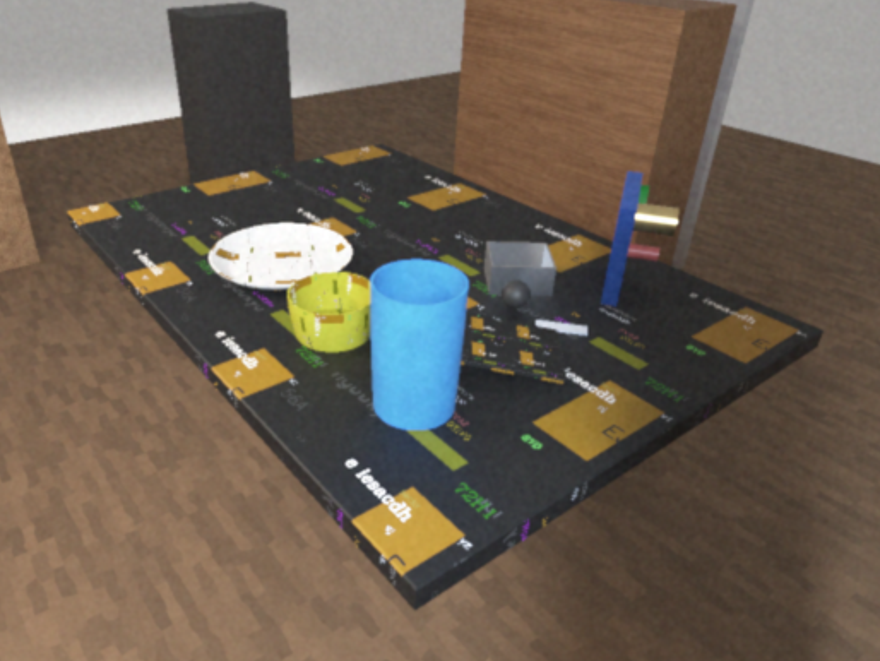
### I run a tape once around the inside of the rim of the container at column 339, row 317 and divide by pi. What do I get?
11.0 cm

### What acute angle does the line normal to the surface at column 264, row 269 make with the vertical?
0 deg

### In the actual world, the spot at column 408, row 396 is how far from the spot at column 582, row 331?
31.5 cm

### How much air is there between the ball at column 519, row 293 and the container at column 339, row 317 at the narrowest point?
18.4 cm

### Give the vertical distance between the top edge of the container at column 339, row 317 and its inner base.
5.3 cm

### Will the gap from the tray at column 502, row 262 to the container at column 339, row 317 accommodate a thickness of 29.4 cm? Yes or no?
no

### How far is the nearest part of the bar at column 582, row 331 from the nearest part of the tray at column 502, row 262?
7.4 cm

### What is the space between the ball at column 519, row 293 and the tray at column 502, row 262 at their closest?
1.4 cm

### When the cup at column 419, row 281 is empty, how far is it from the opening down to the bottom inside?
15.0 cm

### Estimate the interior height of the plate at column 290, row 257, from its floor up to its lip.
1.8 cm

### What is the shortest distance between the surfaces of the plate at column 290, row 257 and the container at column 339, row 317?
5.0 cm

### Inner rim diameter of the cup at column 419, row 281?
9.4 cm

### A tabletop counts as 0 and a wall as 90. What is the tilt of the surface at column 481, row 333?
9 deg

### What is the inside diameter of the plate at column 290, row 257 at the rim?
21.1 cm

